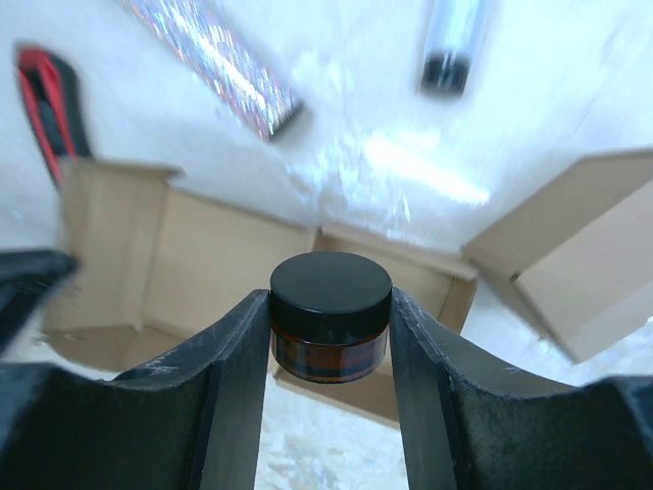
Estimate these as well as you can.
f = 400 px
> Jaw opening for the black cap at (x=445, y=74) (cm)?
2.9 centimeters
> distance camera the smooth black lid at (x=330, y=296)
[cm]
13.4 centimeters
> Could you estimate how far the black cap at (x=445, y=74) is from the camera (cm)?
26.2 centimeters
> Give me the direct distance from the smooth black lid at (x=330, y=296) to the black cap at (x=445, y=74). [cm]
19.8 centimeters
